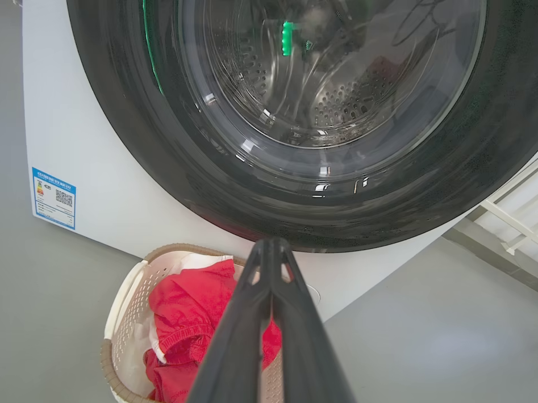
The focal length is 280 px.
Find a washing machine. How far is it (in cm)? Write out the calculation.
Location: (265, 154)
Opposite edges: (28, 159), (530, 159)
Apparent size = 530 - 28 = 502 px
Physical size ≈ 61.1 cm
Distance = focal length · physical size / apparent size = 280 · 61.1 / 502 = 34.1 cm
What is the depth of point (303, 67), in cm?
31.1
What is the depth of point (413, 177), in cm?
31.4
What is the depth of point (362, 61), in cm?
29.6
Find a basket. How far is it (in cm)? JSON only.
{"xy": [129, 310], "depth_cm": 34.6}
